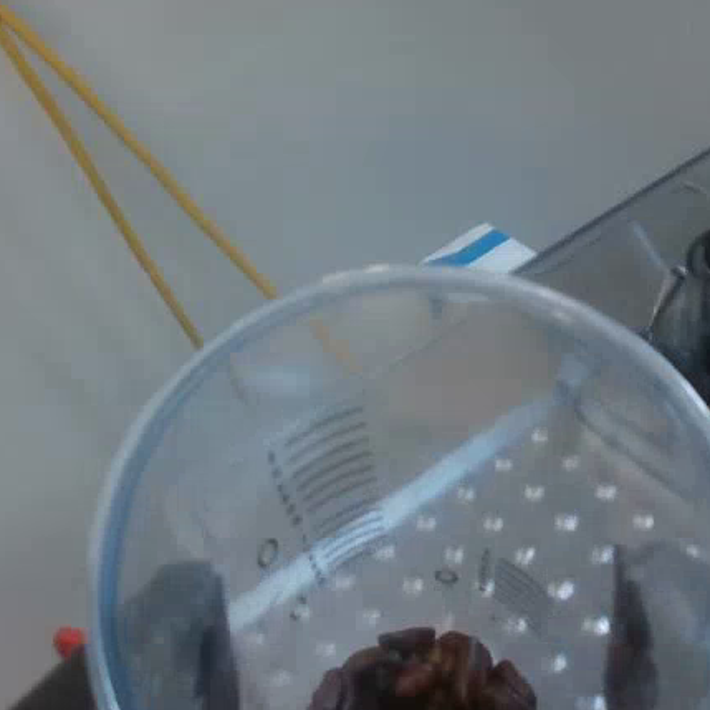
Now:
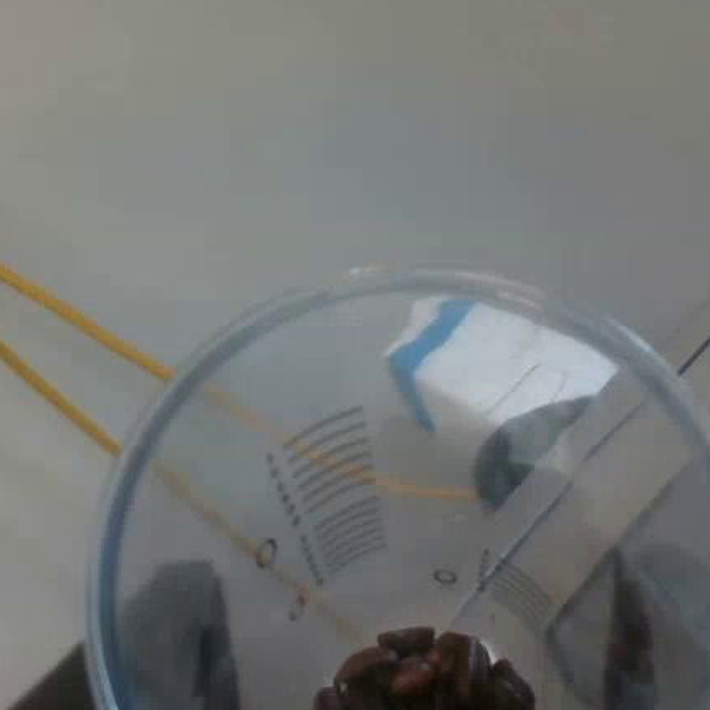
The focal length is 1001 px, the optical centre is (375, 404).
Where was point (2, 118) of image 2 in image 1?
[147, 6]
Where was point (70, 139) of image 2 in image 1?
[197, 37]
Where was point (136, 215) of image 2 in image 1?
[237, 114]
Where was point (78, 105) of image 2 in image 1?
[210, 9]
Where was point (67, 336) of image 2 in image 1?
[158, 205]
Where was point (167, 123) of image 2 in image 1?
[279, 40]
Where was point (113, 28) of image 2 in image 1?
out of view
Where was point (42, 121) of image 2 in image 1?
[178, 16]
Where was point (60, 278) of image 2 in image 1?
[164, 153]
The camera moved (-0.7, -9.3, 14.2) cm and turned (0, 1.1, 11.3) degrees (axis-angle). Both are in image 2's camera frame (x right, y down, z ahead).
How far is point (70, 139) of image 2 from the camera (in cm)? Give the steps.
Match in image 1: (197, 37)
Lens distortion: small
With the camera's turn undone = (197, 37) rotated by (0, -1.1, -11.3) degrees = (108, 79)
Disparity in y = 79 - 139 = -60 px
Pixels from centre = 79 - 404 = -325 px
Depth = (focal length * move down - pixels from centre * move ahead) / disparity = (1001 * (-9.3) - (-325) * 14.2) / (-60) = (-9309.3 - (-4615)) / (-60) = -4694.3 / (-60) = 78.2 cm
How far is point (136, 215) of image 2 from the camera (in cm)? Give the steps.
Match in image 1: (237, 114)
Lens distortion: small
With the camera's turn undone = (237, 114) rotated by (0, -1.1, -11.3) degrees = (163, 148)
Disparity in y = 148 - 215 = -67 px
Pixels from centre = 148 - 404 = -256 px
Depth = (focal length * move down - pixels from centre * move ahead) / disparity = (1001 * (-9.3) - (-256) * 14.2) / (-67) = (-9309.3 - (-3635.2)) / (-67) = -5674.1 / (-67) = 84.7 cm
